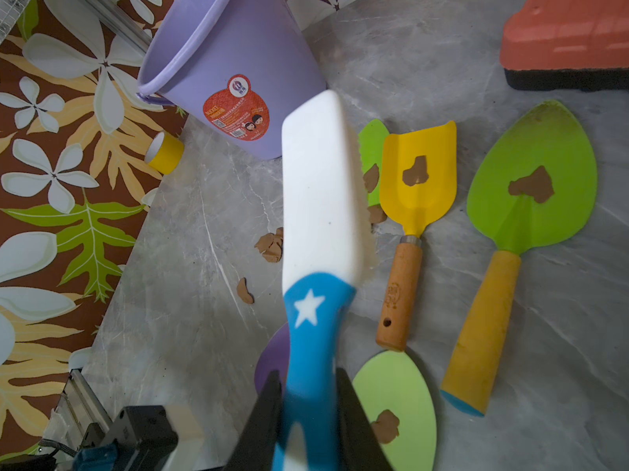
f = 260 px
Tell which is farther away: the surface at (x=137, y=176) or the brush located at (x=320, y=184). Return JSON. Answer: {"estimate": "surface at (x=137, y=176)"}
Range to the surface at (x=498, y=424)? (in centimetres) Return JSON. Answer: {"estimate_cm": 17.3}
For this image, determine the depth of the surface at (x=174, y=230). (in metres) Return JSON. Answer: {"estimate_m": 0.522}
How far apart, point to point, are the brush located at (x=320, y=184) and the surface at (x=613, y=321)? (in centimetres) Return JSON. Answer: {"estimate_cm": 19.2}
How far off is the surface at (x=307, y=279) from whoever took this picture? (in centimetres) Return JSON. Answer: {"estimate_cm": 9.5}
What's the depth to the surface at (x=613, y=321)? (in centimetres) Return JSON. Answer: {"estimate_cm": 16.3}
